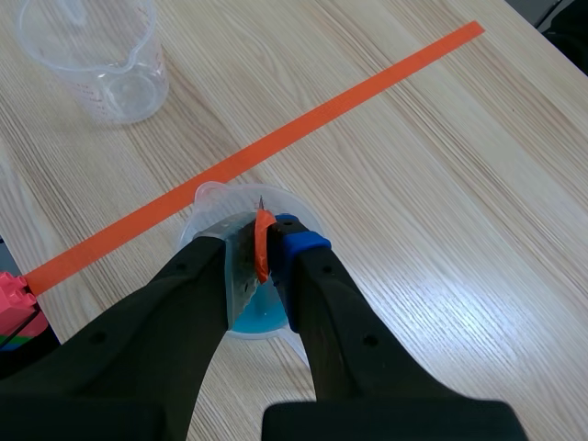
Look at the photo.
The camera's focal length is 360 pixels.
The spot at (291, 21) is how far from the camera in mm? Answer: 391 mm
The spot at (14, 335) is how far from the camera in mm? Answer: 259 mm
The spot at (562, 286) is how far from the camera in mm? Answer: 328 mm
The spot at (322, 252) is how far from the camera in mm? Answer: 98 mm
